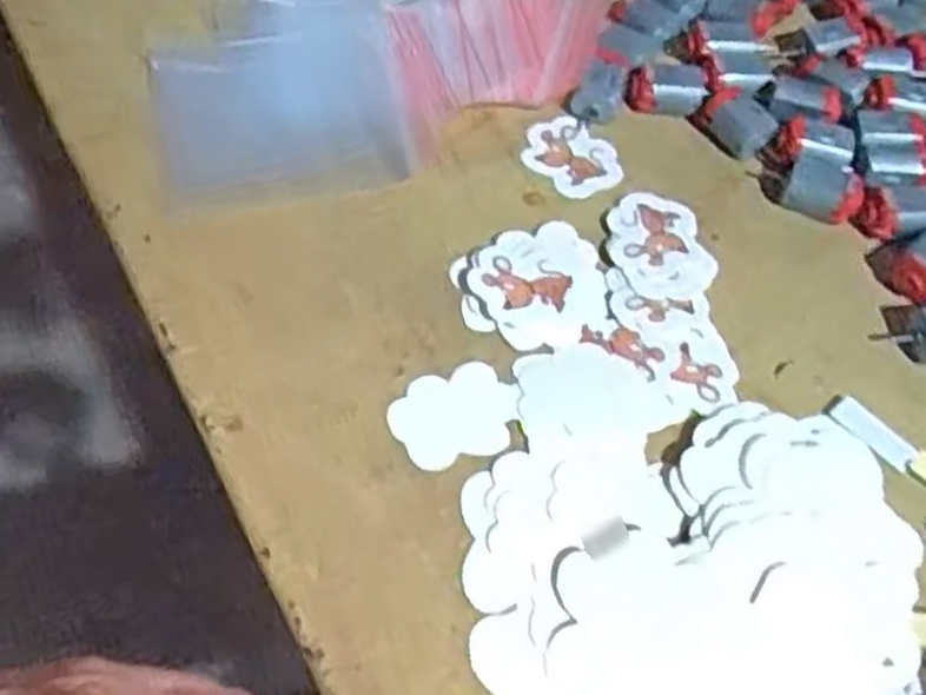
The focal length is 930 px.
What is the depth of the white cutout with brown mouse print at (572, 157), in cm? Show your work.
Opposite edges: (532, 125), (611, 188)
Actual size ≈ 4.1 cm
Apparent size = √((611 − 532)² + (188 − 125)²) = 101 px
Depth = focal length × actual size ÷ apparent size = 930 × 4.1 ÷ 101 = 37.8 cm
